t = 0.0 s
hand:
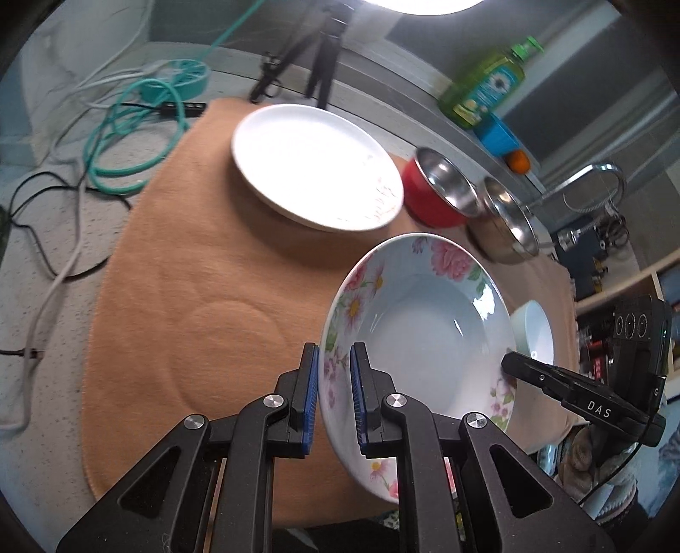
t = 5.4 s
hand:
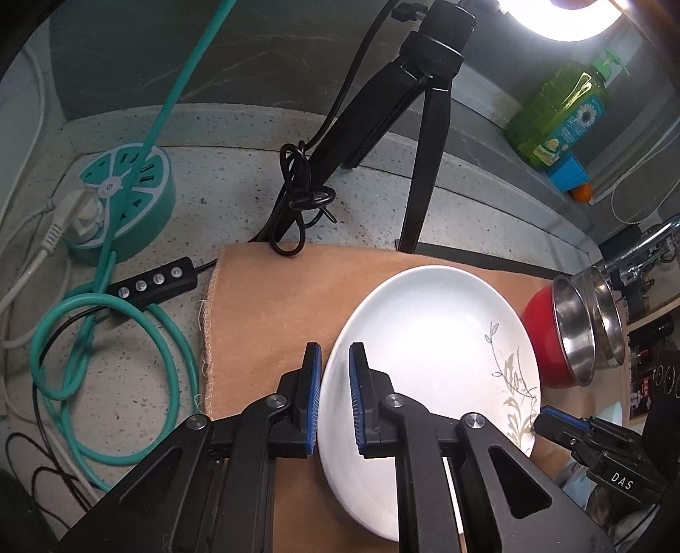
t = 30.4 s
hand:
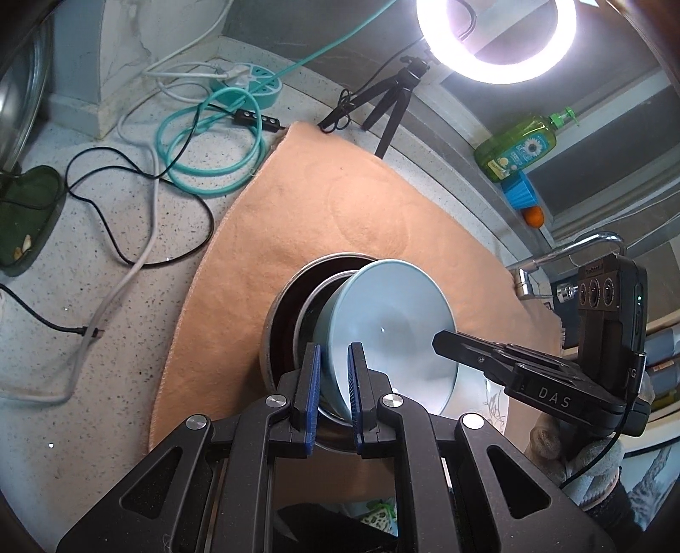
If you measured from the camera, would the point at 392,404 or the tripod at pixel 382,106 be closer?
the point at 392,404
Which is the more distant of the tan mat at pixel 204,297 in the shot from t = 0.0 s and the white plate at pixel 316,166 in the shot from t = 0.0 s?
the white plate
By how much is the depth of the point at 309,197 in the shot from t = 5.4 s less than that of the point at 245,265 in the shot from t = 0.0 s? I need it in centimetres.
5.7 cm
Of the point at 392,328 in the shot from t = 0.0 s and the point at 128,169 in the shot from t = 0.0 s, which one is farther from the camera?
the point at 128,169 in the shot from t = 0.0 s
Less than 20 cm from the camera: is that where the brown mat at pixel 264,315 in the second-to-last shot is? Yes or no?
yes
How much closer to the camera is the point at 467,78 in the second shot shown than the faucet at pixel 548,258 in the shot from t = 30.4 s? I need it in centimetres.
17.3 cm
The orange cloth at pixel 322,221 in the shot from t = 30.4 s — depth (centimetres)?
approx. 27.4 cm
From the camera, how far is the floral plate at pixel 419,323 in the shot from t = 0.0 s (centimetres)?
approx. 17.3 cm
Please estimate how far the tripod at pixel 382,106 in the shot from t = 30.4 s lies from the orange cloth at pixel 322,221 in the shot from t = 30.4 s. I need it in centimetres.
approx. 25.4 cm
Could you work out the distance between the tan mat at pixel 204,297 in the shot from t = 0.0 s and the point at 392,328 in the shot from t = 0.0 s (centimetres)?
approx. 13.1 cm
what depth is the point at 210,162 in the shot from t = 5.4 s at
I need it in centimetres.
approx. 21.2 cm
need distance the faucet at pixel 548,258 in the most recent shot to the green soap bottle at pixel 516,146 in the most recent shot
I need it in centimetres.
approx. 24.9 cm
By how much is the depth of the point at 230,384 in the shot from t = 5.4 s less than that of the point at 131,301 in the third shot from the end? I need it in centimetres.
2.7 cm
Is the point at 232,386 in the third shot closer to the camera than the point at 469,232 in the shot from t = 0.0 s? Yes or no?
yes
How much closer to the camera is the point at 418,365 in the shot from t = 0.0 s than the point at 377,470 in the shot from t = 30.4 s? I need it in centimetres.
5.4 cm
